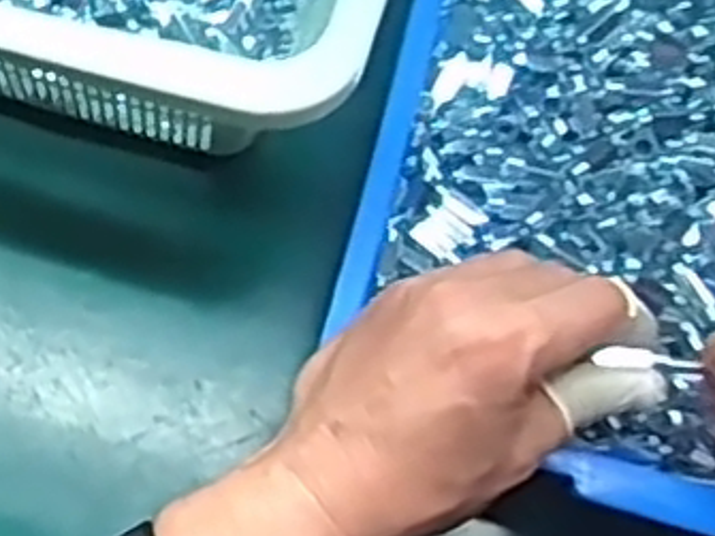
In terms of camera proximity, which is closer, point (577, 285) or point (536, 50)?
point (577, 285)

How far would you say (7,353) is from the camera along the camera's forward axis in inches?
19.44

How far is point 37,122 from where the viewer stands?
1.750 feet

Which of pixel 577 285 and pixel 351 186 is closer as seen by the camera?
pixel 577 285

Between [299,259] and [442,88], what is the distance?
107mm

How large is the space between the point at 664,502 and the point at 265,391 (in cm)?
15.6

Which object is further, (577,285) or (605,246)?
(605,246)

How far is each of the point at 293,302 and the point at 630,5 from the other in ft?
0.66

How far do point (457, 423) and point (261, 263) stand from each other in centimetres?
15.0

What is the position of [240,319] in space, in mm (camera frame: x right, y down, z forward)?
(-52, 22, 526)

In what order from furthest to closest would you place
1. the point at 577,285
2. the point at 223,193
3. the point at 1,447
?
the point at 223,193, the point at 1,447, the point at 577,285

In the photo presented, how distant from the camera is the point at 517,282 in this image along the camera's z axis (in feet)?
1.45

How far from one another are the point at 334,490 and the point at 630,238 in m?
0.19

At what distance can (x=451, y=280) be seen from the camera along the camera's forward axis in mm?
430

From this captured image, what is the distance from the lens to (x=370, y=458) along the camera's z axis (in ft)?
1.36

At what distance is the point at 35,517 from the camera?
18.84 inches

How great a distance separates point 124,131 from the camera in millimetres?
533

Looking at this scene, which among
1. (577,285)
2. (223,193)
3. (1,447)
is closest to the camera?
(577,285)

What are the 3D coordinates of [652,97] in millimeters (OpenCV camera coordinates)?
(123, -74, 558)

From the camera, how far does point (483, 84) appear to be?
56.6 cm

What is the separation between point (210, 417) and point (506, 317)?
14.7 centimetres

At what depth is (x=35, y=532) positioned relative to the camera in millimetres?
477

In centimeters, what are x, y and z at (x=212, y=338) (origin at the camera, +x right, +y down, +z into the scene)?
(-6.3, 3.0, 51.9)
